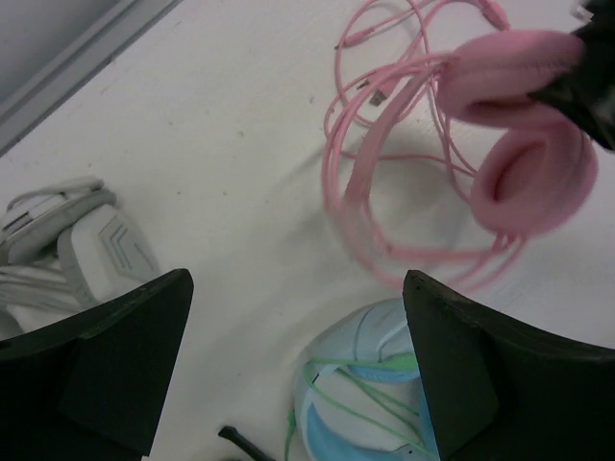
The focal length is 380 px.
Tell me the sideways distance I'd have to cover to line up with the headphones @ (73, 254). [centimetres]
With respect to the gripper tips, the lateral displacement of the headphones @ (73, 254) is 20.9cm to the left.
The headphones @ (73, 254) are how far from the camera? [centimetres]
The picture puts the headphones @ (73, 254) at a depth of 33.8cm.
